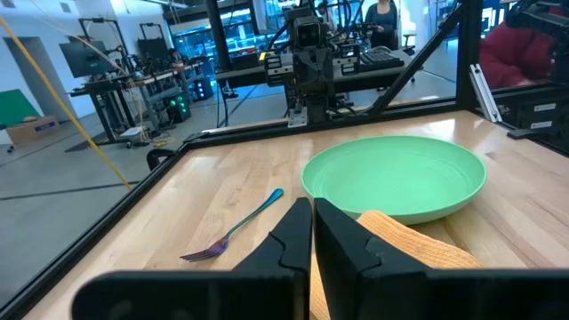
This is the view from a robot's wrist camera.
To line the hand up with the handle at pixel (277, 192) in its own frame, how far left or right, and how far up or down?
2.7cm left and 15.6cm down
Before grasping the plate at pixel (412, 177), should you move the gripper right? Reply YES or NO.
YES
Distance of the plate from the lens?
About 43.9cm
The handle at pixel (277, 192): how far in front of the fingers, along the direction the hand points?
About 34.2cm
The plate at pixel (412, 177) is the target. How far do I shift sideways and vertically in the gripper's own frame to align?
18.0cm right and 11.5cm down
